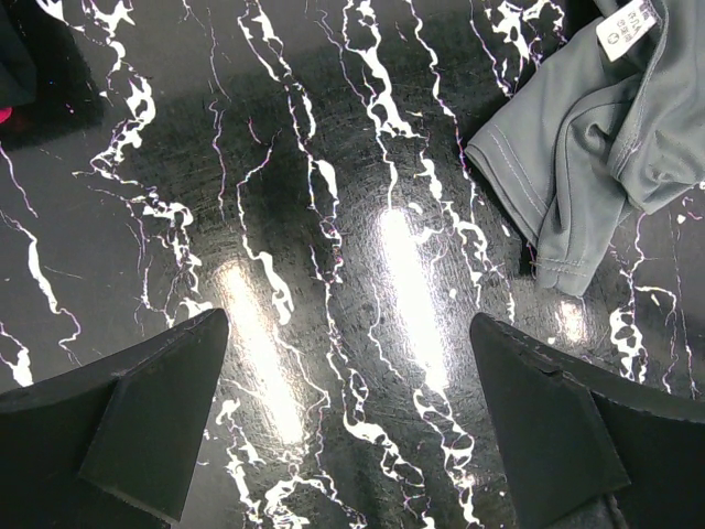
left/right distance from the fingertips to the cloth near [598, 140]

About 16.5 cm right.

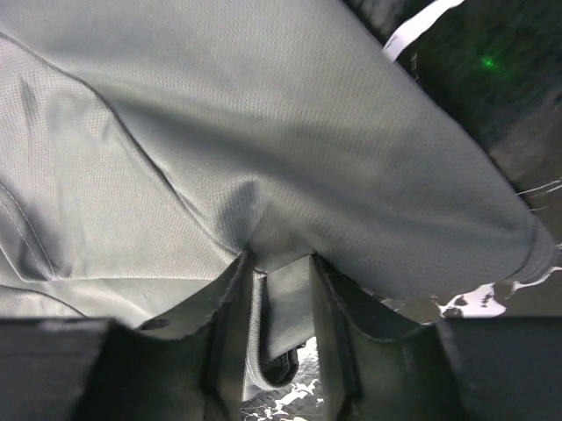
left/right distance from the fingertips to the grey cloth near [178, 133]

About 4.2 cm left.

